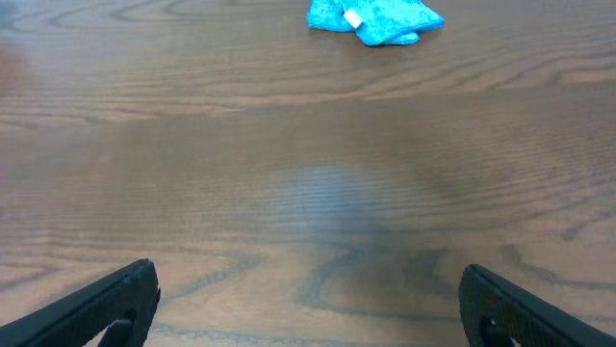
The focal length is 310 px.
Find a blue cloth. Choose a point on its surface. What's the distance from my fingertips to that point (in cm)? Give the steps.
Where the fingertips would meet: pixel (304, 286), depth ≈ 9.5 cm
Blue cloth: pixel (395, 18), depth ≈ 38.8 cm
Ahead = object depth - fingertip depth = 38.8 - 9.5 = 29.3 cm
Right of the fingertips ≈ 11.2 cm
Down from the fingertips ≈ -22.6 cm
Distance = sqrt(ahead^2 + right^2 + down^2) = sqrt(29.3^2 + 11.2^2 + (-22.6)^2) = 38.7 cm
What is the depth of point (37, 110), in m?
0.410
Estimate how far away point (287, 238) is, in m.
0.286
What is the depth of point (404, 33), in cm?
39.8
